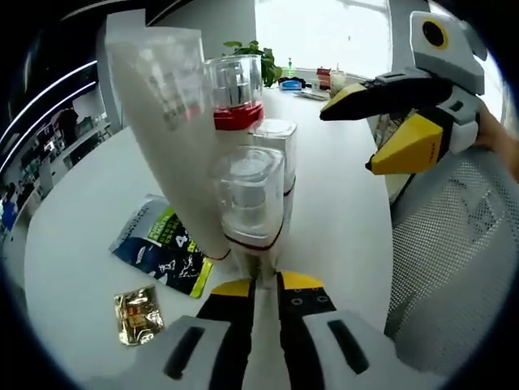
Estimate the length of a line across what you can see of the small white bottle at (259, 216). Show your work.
Actual size ≈ 2.8 cm
Edge pixels: (222, 215), (282, 217)
Apparent size = √((282 − 222)² + (217 − 215)²) = 60 px
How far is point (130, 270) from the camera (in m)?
0.143
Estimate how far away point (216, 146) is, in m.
0.095
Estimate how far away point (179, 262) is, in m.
0.155
